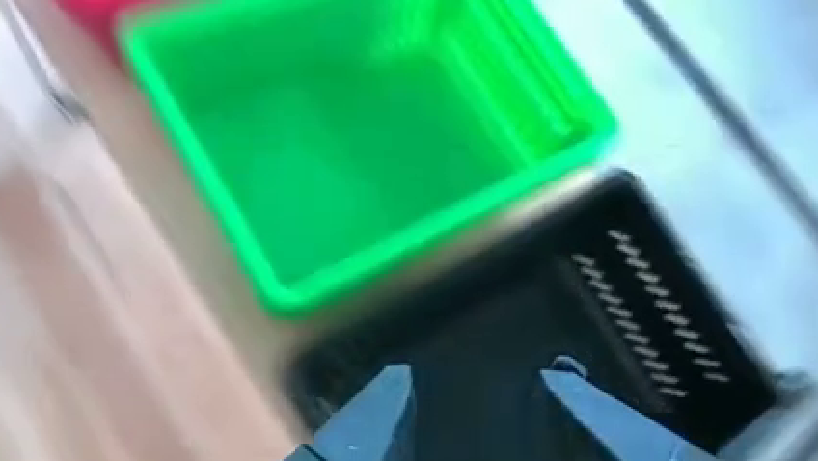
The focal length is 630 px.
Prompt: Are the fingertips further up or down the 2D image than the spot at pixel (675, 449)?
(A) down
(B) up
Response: B

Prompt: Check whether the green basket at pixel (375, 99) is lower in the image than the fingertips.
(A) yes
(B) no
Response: B

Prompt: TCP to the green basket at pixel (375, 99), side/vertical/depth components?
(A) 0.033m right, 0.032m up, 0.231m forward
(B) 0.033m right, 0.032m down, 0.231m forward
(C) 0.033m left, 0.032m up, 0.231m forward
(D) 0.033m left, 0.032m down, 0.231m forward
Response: C

